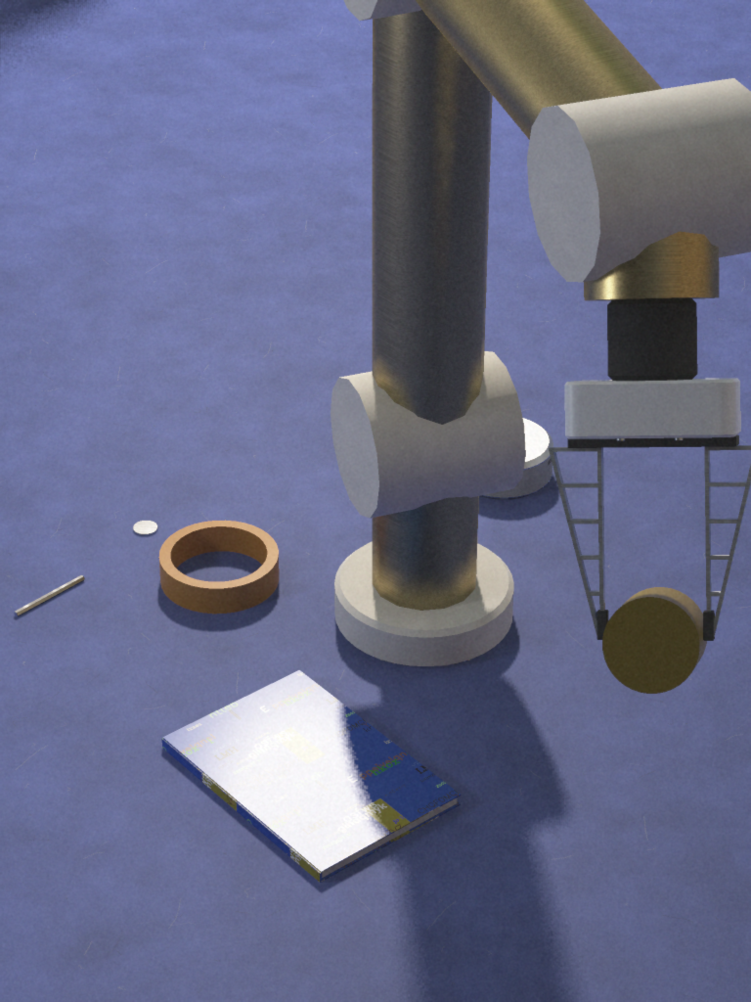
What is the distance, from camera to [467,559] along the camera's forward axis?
5.954 feet

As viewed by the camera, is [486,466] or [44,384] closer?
[486,466]

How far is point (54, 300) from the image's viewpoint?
2289mm

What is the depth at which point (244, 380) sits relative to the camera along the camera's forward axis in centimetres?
216.9

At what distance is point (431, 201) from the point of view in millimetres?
1633

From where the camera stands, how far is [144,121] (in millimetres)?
2621

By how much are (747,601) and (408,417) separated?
1.127ft

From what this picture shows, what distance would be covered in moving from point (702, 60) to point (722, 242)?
140.6 cm

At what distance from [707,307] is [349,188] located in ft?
1.381

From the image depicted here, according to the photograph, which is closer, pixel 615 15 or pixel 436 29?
pixel 436 29

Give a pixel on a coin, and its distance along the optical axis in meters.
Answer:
[145,527], 1.970 meters

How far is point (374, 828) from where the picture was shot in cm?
165.5

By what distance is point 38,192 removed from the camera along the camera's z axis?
2.479 meters

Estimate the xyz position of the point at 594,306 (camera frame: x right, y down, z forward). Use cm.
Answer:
(20.6, -18.3, 228.3)

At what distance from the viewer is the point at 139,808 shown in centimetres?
168.5

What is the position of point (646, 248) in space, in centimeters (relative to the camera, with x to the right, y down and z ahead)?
(15.6, -14.5, 139.4)

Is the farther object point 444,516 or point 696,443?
point 444,516

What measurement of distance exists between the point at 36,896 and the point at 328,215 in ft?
3.307
